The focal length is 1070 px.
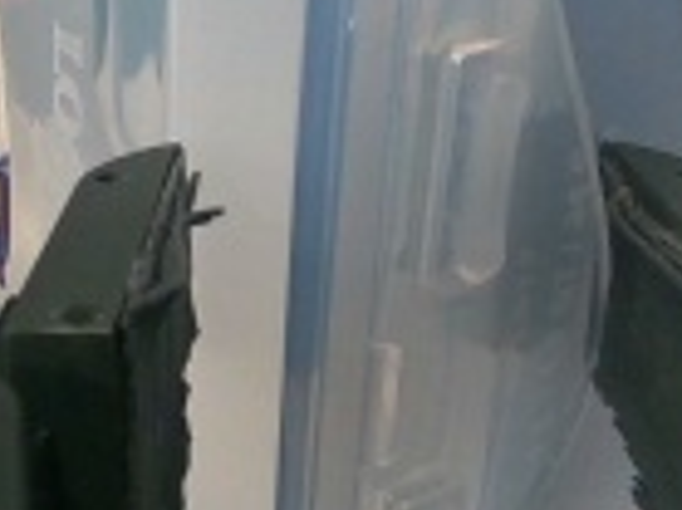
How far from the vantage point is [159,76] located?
0.373ft

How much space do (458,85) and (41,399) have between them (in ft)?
0.133

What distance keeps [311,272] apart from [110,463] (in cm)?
2.6

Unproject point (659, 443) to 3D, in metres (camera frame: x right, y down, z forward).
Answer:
(0.025, 0.015, 0.086)

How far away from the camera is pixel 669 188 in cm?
9.0

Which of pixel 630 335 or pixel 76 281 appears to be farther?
pixel 630 335

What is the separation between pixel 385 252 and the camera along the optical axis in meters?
0.088

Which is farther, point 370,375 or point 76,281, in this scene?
point 370,375

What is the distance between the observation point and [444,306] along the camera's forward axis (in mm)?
93

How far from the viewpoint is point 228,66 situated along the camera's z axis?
0.317 feet

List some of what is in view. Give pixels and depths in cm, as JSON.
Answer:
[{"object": "end latch", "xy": [468, 174], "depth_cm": 8.9}]

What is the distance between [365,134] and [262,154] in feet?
0.045

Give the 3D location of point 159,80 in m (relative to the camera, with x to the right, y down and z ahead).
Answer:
(-0.020, -0.019, 0.114)

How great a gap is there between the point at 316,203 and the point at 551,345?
3.3 cm

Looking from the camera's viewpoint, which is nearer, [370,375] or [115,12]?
[370,375]

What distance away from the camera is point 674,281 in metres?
0.083

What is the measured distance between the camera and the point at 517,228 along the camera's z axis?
95 millimetres

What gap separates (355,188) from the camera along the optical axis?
84 millimetres
